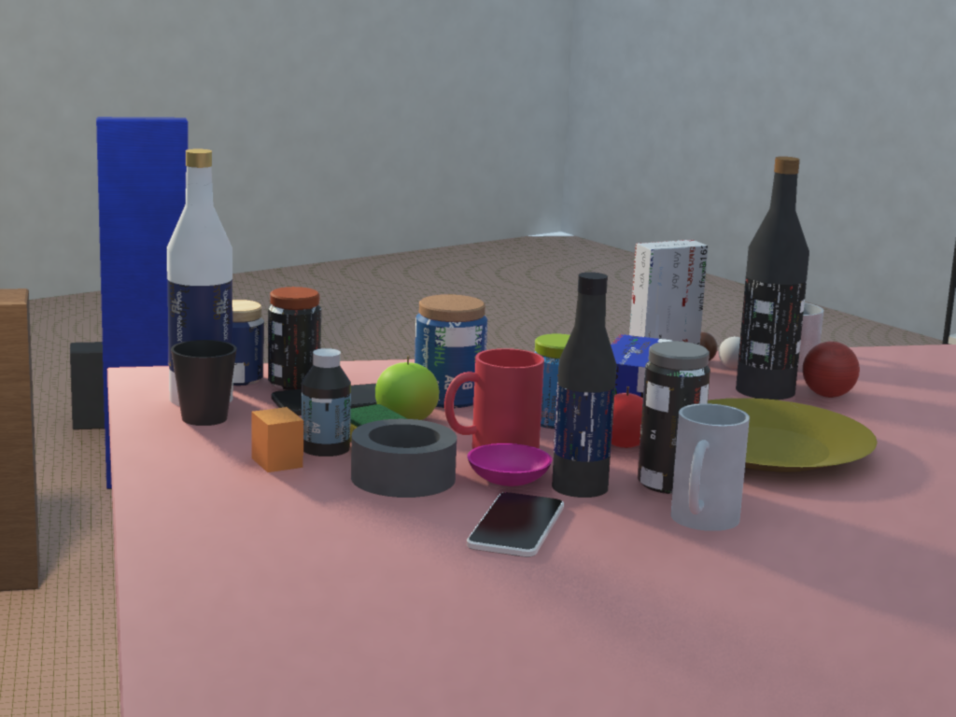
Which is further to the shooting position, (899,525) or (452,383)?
(452,383)

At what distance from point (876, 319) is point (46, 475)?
3008 mm

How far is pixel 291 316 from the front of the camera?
76.46 inches

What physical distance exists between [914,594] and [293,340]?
2.720ft

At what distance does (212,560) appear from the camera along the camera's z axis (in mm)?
1472

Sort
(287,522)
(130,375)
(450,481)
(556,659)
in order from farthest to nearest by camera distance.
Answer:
(130,375), (450,481), (287,522), (556,659)

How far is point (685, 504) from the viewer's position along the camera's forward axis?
1.592 meters

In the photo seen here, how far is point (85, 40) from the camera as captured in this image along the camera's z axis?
5.278 metres

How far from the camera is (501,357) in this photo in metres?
1.805

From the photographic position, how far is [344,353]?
4.918m

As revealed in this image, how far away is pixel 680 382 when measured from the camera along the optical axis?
5.387 ft

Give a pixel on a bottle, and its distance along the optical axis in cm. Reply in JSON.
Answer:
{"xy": [198, 267], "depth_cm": 184.3}

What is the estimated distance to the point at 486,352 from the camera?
1.793 meters

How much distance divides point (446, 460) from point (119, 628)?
436mm

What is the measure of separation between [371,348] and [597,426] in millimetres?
3369

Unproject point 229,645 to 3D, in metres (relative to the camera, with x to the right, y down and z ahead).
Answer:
(-0.205, 0.236, 1.310)

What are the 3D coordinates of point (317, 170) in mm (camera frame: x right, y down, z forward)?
(-600, -705, 5970)

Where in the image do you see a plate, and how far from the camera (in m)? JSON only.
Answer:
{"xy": [799, 435], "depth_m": 1.872}

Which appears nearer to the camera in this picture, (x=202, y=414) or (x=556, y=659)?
(x=556, y=659)
